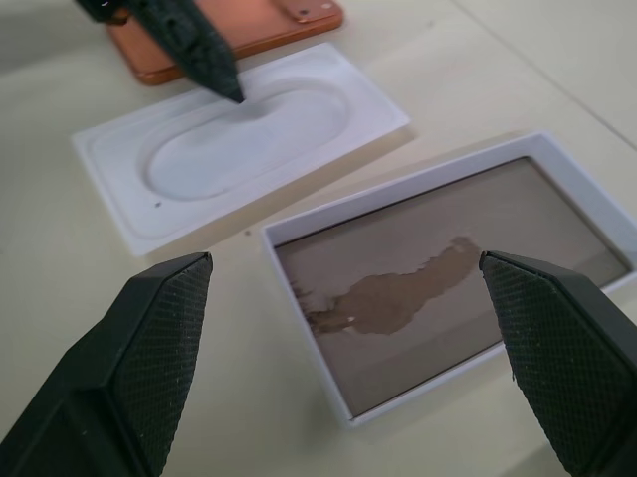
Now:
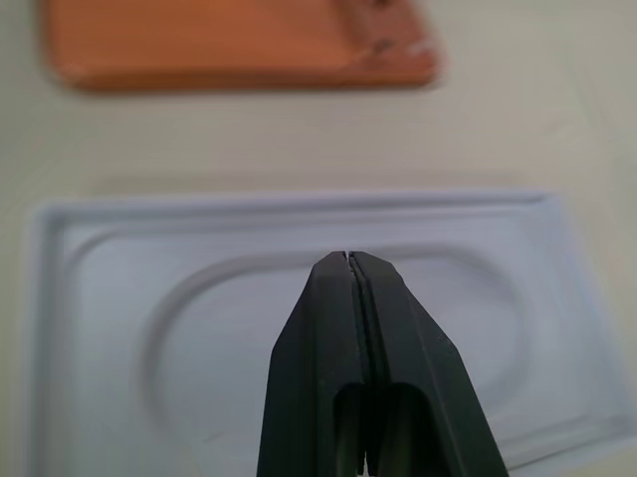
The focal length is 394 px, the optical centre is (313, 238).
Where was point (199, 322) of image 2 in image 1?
[228, 142]
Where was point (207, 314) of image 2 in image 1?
[231, 139]
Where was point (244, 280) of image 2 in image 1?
[243, 122]
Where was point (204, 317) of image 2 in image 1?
[230, 139]
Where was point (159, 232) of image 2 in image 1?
[196, 109]
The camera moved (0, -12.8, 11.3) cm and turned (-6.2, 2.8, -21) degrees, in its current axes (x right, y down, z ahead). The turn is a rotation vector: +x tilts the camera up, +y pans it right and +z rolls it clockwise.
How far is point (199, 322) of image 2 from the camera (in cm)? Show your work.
Same point in image 1: (228, 142)
Lens distortion: small
Without the rotation = (228, 142) rotated by (6.2, -2.8, 21) degrees = (255, 66)
Shift in y = 66 − 322 = -256 px
Pixels from centre = 66 − 238 = -172 px
Depth = (focal length × move down − pixels from centre × move ahead) ÷ shift = (394 × (-12.8) − (-172) × 11.3) ÷ (-256) = (-5043.2 − (-1943.6)) ÷ (-256) = -3099.6 ÷ (-256) = 12.1 cm
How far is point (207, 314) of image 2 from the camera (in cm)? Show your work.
Same point in image 1: (231, 139)
Lens distortion: small
Without the rotation = (231, 139) rotated by (6.2, -2.8, 21) degrees = (259, 64)
Shift in y = 64 − 314 = -250 px
Pixels from centre = 64 − 238 = -174 px
Depth = (focal length × move down − pixels from centre × move ahead) ÷ shift = (394 × (-12.8) − (-174) × 11.3) ÷ (-250) = (-5043.2 − (-1966.2)) ÷ (-250) = -3077 ÷ (-250) = 12.3 cm
